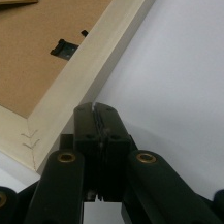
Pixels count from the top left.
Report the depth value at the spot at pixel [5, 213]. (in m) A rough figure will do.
0.05 meters
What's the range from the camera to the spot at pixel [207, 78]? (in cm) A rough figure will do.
16 centimeters
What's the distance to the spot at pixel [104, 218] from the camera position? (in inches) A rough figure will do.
5 inches
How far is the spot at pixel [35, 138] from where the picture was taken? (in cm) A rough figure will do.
12 centimeters
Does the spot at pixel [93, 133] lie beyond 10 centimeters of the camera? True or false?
false
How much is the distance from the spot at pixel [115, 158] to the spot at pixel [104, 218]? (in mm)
56 millimeters
